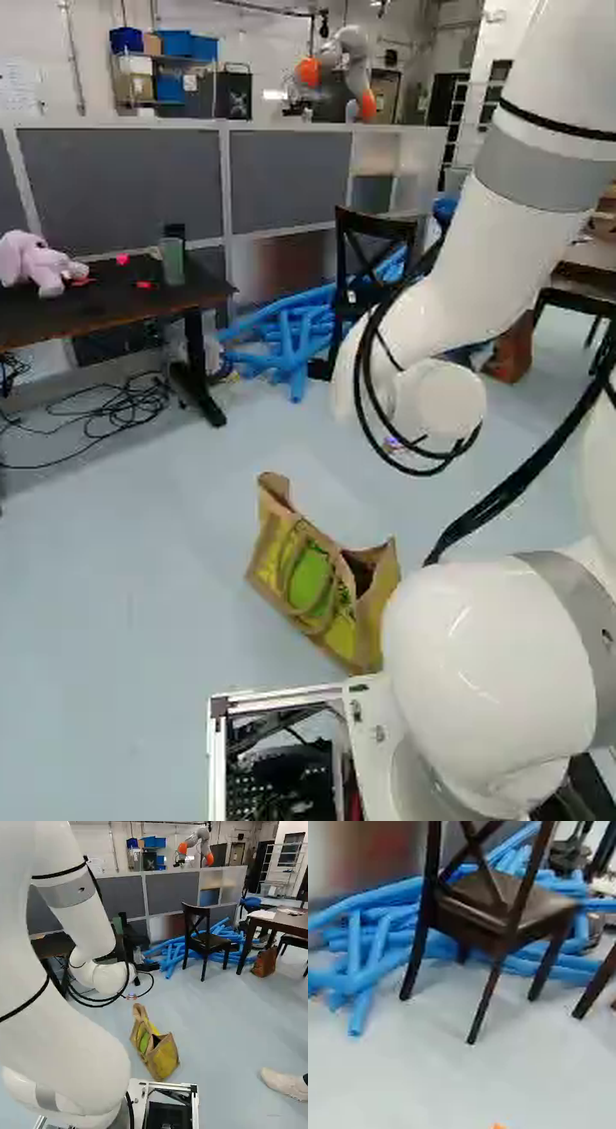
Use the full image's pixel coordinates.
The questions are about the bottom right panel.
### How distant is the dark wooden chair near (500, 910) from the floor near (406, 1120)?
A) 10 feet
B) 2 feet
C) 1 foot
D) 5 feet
B

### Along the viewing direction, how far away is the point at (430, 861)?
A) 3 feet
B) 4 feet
B

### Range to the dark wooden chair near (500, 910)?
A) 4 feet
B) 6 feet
A

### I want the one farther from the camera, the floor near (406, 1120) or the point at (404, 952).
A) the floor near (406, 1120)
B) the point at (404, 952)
B

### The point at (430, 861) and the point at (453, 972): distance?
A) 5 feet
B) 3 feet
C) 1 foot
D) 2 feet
D

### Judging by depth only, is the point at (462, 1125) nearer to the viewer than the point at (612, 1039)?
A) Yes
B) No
A

